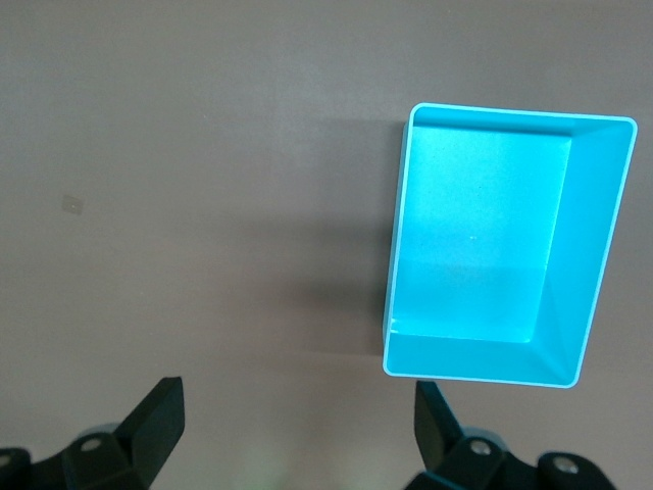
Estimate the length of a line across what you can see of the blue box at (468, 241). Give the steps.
Real span ≈ 24.9 cm
Endpoints: (393, 234), (606, 256)
Apparent span = √((606 − 393)² + (256 − 234)²) = 214 px
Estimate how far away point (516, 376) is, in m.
0.492
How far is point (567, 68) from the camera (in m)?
0.498
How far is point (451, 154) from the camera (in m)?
0.526
